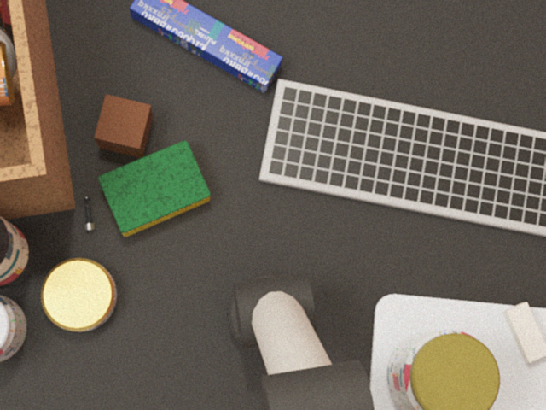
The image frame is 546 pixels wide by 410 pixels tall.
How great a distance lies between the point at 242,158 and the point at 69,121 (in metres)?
0.218

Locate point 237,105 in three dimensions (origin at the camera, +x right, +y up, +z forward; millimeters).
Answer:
(-44, 125, 1168)

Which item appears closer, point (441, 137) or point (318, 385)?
point (318, 385)

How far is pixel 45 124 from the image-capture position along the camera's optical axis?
97.4cm

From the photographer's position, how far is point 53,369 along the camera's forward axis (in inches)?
43.32

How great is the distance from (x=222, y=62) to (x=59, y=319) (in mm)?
365

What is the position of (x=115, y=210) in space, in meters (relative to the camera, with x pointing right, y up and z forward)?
(-0.185, -0.007, 1.097)

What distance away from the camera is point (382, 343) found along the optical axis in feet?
2.973

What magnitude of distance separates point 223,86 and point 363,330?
1.143ft

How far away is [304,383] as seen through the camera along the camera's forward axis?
2.391ft

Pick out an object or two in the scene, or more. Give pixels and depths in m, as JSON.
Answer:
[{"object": "block", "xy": [525, 332], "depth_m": 0.905}, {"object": "keyboard", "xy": [406, 157], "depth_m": 1.157}]

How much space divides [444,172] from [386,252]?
0.123m

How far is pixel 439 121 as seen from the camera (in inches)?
45.97

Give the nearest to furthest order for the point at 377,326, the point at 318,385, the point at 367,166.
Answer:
1. the point at 318,385
2. the point at 377,326
3. the point at 367,166

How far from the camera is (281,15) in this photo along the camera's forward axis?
1.191 metres

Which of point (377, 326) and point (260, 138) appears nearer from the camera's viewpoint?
point (377, 326)

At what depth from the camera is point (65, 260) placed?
109.0 cm

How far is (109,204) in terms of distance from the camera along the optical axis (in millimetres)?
1098
